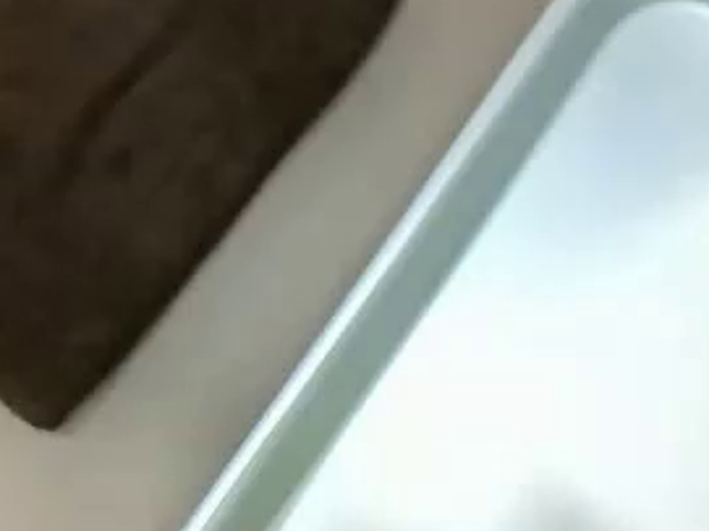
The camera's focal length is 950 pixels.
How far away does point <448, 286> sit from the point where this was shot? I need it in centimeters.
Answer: Depth: 25.1 cm.
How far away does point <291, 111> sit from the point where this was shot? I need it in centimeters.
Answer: Depth: 25.7 cm.
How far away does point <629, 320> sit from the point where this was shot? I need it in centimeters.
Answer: Depth: 25.2 cm.
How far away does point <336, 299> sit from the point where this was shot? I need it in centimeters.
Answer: Depth: 25.1 cm.
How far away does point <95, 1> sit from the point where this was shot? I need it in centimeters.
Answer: Depth: 26.0 cm.
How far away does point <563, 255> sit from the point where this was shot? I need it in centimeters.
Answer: Depth: 25.5 cm.
